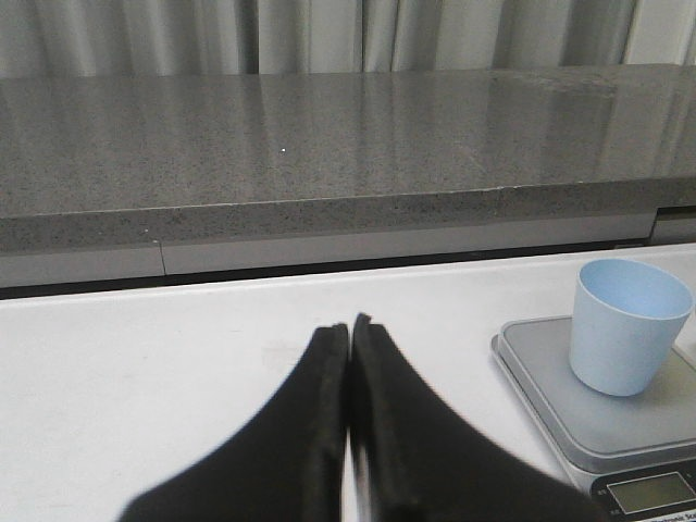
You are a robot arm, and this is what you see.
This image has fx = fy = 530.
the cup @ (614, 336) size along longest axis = 10.1 cm
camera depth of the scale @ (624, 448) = 35.9 cm
